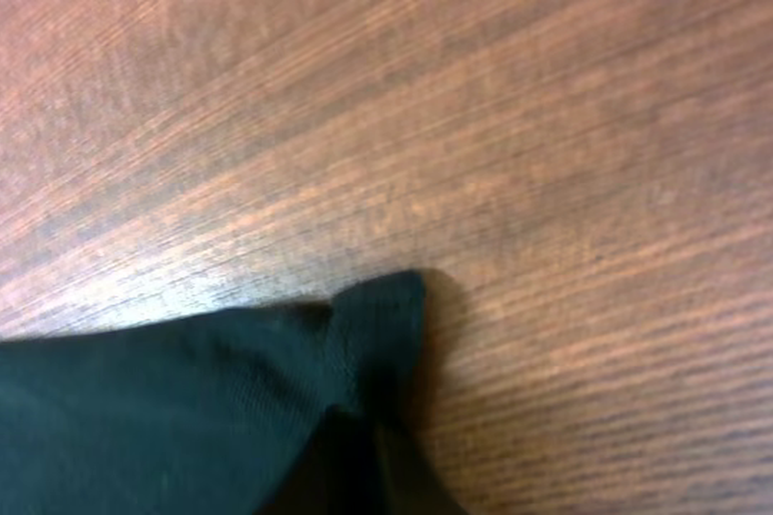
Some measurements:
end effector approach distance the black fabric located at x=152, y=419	25 mm.
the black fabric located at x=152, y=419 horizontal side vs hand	Left.
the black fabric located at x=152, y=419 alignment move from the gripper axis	58 mm to the left, 23 mm down.
